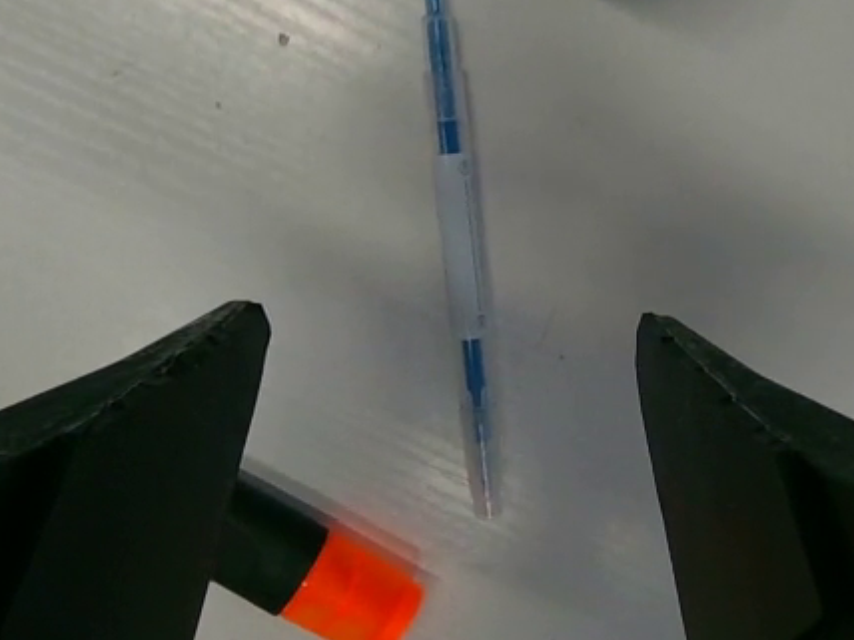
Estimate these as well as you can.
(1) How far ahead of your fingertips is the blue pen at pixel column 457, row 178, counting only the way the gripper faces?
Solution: 57 millimetres along the approach axis.
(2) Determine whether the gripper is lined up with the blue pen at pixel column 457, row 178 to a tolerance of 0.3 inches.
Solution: No.
